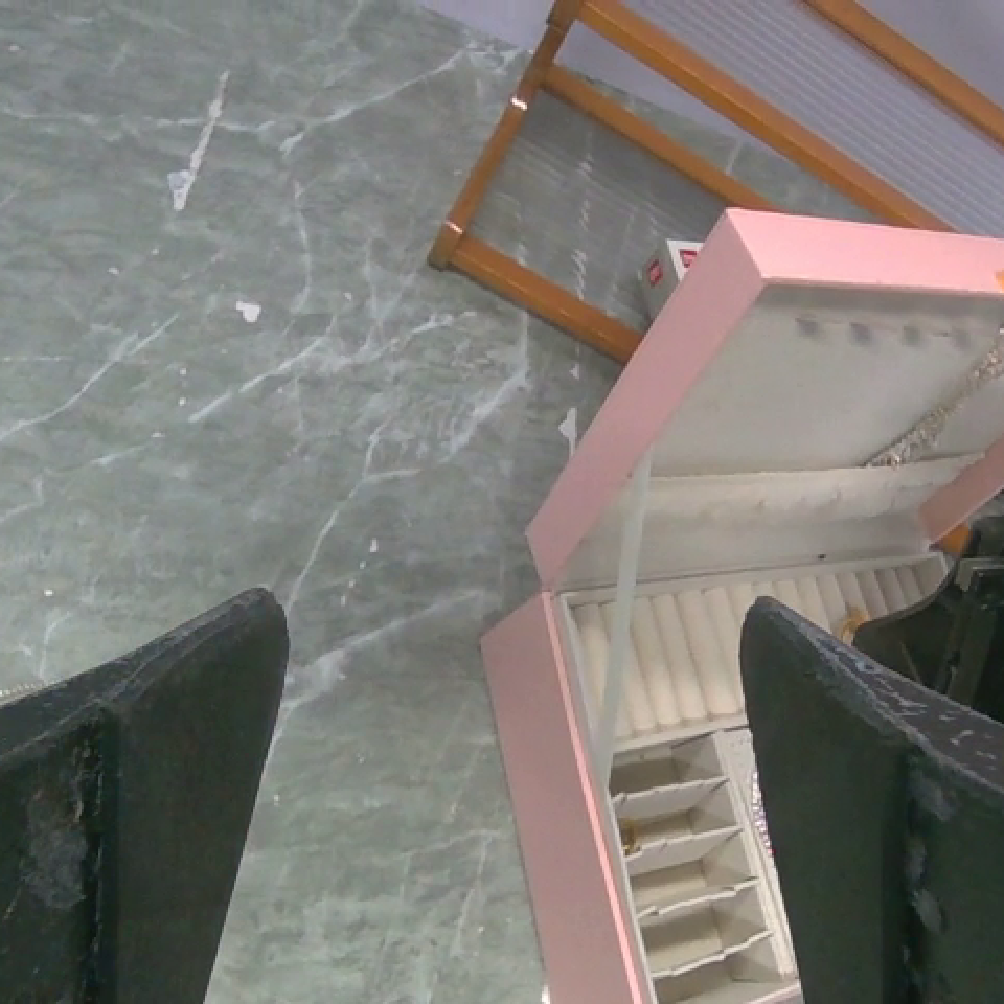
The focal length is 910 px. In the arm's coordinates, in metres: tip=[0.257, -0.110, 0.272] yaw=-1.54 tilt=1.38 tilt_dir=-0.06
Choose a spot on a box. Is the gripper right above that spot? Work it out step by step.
Box: at (551, 772)
Spot straight below the gripper: (254, 818)
Offset right in the picture: about 0.106 m
Offset up in the picture: about 0.019 m
Picture right, in the arm's axes = (cos(yaw), sin(yaw)) = (cos(-1.54), sin(-1.54)) = (0.031, -1.000)
Picture up, in the arm's axes = (-sin(yaw), cos(yaw)) = (1.000, 0.031)
Move = offset right * picture right + offset up * picture up = 0.106 * (0.031, -1.000) + 0.019 * (1.000, 0.031) = (0.022, -0.105) m
Target = tip + move = (0.257, -0.110) + (0.022, -0.105) = (0.279, -0.215) m
Length of the move = sqrt(0.022^2 + (-0.105)^2) = 0.107 m
Lined up (within 0.02 m)? 0.107 >= 0.02, so no
